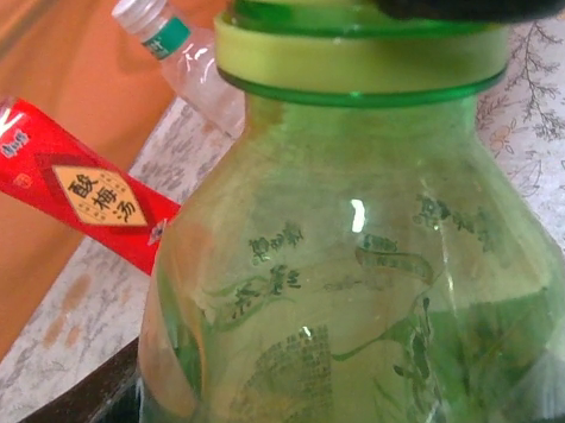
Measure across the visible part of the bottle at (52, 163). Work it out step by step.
Physical size ≈ 5.2 cm
Endpoints: (30, 205), (69, 134)
Size in pixels = √((69 - 30)² + (205 - 134)²) = 81 px
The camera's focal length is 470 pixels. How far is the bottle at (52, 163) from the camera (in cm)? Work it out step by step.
Depth = focal length · physical size / size in pixels = 470 · 5.2 / 81 = 30.2 cm
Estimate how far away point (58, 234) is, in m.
0.556
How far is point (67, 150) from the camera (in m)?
0.307
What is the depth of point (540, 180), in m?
0.253
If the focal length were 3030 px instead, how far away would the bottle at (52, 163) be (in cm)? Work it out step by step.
Depth = focal length · physical size / size in pixels = 3030 · 5.2 / 81 = 194.5 cm
